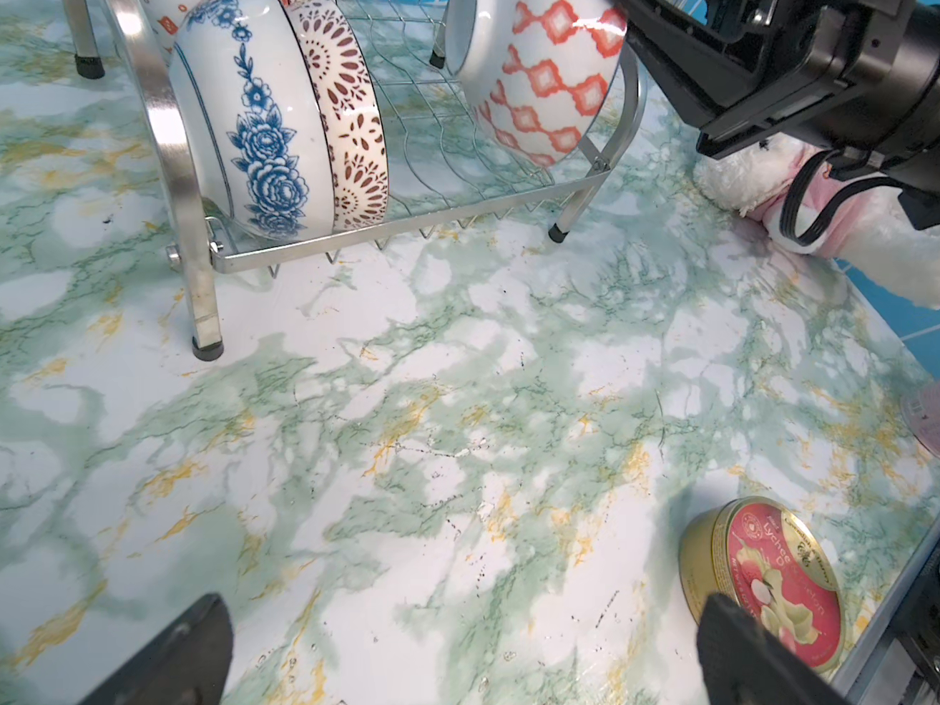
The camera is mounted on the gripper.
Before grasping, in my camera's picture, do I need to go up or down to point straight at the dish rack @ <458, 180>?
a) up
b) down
a
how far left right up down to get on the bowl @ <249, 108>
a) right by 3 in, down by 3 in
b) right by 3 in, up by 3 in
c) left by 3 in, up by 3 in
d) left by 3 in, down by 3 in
c
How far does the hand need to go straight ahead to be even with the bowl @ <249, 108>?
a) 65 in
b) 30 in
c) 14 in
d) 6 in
d
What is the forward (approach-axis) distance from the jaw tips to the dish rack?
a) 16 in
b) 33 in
a
